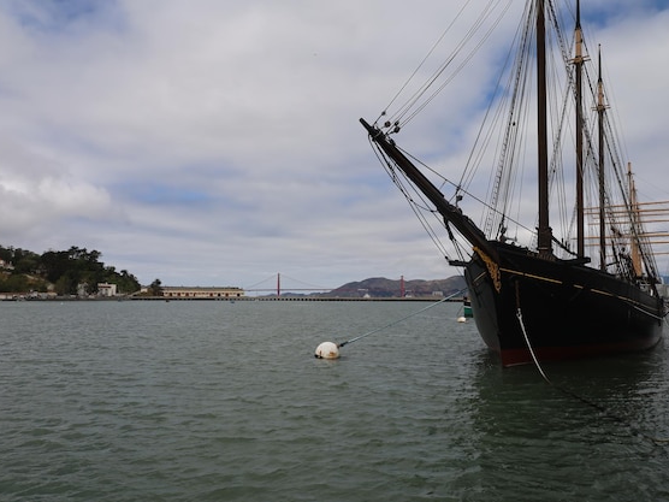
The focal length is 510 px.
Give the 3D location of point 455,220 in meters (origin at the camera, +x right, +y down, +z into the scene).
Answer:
(4.55, -1.13, 18.99)

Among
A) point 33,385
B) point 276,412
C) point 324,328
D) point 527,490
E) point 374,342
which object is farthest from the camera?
point 324,328

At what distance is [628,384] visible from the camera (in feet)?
60.0

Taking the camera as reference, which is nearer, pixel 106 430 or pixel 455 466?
pixel 455 466

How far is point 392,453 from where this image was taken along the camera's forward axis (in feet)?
35.1

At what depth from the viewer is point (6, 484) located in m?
9.05

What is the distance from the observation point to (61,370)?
75.3ft

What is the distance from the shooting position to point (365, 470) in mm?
9727

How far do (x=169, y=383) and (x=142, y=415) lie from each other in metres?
5.35

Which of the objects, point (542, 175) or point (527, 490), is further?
point (542, 175)

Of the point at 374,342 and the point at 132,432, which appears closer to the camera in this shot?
the point at 132,432

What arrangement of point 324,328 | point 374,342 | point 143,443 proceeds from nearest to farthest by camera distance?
point 143,443 < point 374,342 < point 324,328

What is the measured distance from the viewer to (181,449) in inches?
436

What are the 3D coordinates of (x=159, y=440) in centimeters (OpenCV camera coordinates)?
(-407, 440, 1183)

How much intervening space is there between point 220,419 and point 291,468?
456 centimetres

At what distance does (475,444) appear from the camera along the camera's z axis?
444 inches

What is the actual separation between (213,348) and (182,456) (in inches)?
887

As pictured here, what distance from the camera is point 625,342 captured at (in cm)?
2594

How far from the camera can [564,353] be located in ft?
72.4

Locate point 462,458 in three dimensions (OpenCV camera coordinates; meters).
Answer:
(2.66, 4.29, 10.47)

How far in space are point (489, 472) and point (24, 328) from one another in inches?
2216

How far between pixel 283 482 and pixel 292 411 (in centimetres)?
565

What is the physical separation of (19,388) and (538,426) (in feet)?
57.8
